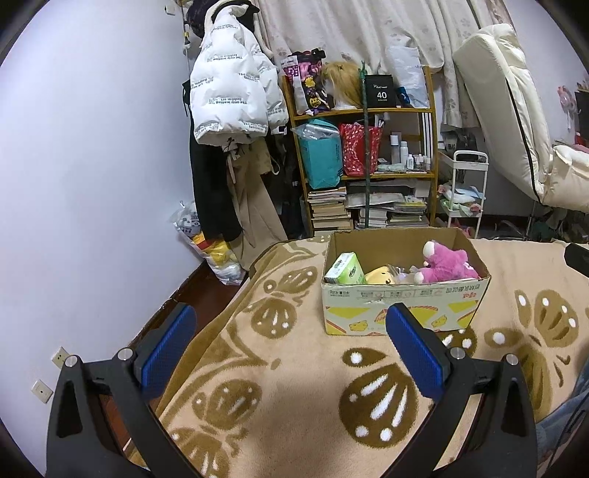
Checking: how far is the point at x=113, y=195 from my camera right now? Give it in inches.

Approximately 28.1 inches

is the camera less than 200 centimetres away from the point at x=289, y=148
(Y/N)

Y

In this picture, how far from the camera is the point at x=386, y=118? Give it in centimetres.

Approximately 108.2 centimetres

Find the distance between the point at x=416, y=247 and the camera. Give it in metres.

Approximately 0.366 metres

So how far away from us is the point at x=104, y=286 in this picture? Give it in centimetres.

Approximately 68.0 centimetres

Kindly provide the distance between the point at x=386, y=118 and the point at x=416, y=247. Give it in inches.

Approximately 41.6 inches

